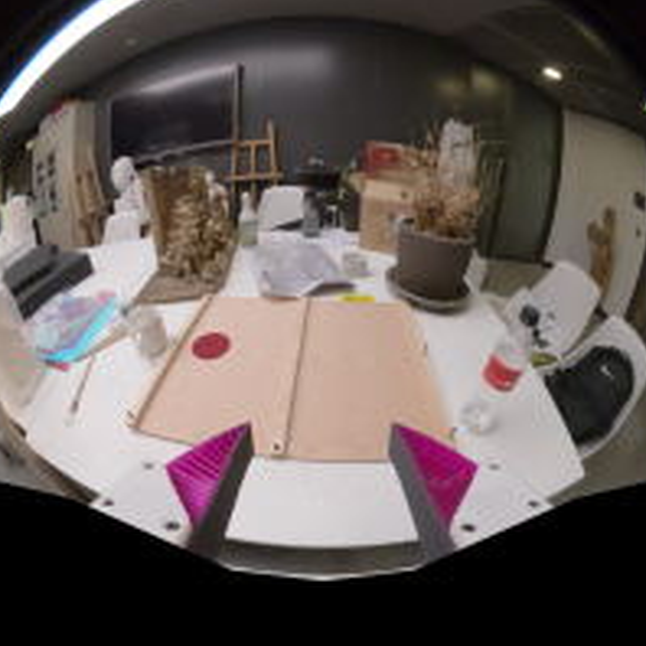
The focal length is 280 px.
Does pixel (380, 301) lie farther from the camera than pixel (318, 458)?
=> Yes.
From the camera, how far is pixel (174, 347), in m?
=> About 0.559 m from the camera.
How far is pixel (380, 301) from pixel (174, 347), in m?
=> Roughly 0.535 m.
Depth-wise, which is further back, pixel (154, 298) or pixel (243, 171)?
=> Looks like pixel (243, 171).
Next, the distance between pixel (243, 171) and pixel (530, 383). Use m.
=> Around 2.702 m, point to point.
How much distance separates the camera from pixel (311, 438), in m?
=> I'd estimate 0.424 m.
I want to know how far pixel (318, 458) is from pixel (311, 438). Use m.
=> Best guess: 0.037 m.
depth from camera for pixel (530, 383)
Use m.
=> I'd estimate 0.511 m.
